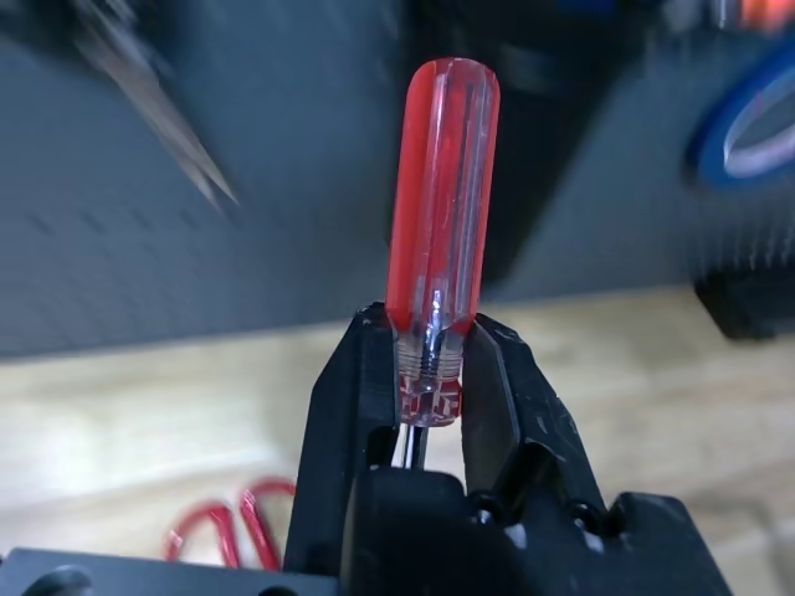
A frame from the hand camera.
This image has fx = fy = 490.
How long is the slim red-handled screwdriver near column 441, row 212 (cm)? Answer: Around 9.2 cm long.
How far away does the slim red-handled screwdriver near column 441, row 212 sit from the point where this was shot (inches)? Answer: It's about 4.8 in away.
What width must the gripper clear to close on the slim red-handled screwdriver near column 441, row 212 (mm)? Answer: 23 mm, roughly.
